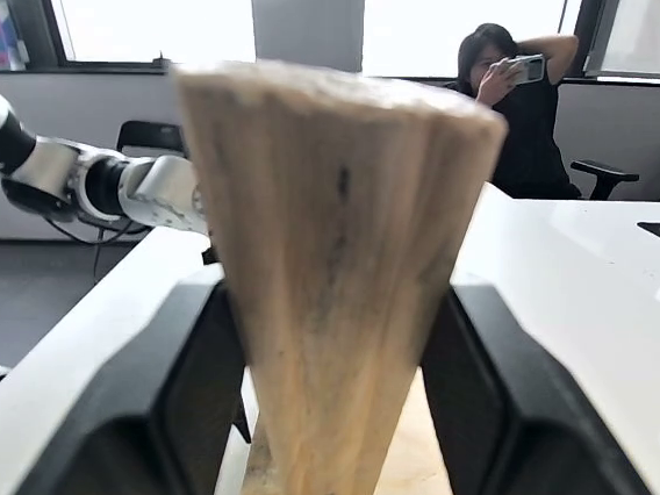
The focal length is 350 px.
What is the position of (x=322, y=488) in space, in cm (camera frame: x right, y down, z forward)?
(-0.2, 7.0, 10.0)

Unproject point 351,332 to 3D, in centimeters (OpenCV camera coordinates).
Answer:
(0.4, 1.8, 7.2)

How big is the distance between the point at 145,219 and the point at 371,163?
1.100 feet

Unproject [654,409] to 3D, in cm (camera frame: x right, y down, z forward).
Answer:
(26.4, 13.2, 28.5)

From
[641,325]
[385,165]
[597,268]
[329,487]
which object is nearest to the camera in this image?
[385,165]

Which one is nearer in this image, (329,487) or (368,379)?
(368,379)

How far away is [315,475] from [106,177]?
1.134 feet

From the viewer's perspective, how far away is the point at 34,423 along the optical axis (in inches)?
9.97

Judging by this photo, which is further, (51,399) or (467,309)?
(51,399)

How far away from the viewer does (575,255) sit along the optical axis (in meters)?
0.54

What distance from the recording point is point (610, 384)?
0.31m

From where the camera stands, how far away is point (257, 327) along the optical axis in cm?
7.3

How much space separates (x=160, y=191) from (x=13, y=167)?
158 mm

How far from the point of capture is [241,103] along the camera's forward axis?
58 millimetres

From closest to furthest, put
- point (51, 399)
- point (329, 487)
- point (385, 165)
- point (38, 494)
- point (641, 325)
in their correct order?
point (38, 494) → point (385, 165) → point (329, 487) → point (51, 399) → point (641, 325)

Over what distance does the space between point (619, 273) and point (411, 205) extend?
0.58 metres

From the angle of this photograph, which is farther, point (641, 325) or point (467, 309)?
point (641, 325)

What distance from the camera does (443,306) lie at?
0.230ft

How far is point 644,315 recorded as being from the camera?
0.40m

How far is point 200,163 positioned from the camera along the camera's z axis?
0.06m

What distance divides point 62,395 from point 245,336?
0.30 meters

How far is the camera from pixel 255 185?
6.4 cm

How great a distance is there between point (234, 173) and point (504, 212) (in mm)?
735
